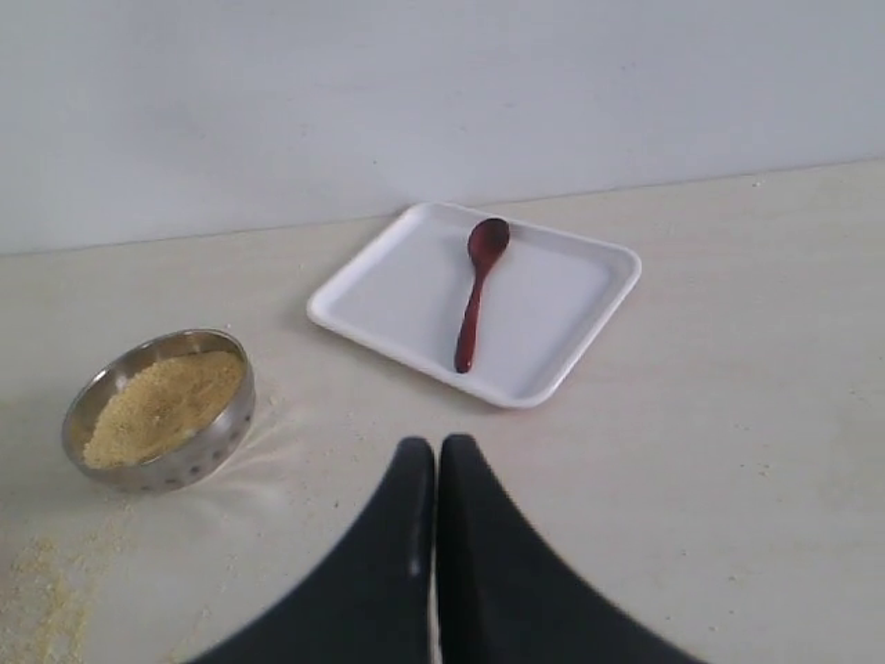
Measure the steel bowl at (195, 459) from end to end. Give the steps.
Physical size: about 13.6 cm
Edges: (72, 461), (252, 371)
Apparent size = sqrt((252 - 72)^2 + (461 - 371)^2) = 201 px
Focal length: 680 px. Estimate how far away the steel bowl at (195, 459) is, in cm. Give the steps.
Distance from the camera = focal length * physical size / apparent size = 680 * 13.6 / 201 = 46.0 cm
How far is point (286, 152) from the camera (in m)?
0.691
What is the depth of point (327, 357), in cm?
58.9
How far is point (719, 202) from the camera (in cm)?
62.3
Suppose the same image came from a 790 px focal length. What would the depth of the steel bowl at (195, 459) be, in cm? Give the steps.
Distance from the camera = focal length * physical size / apparent size = 790 * 13.6 / 201 = 53.5 cm
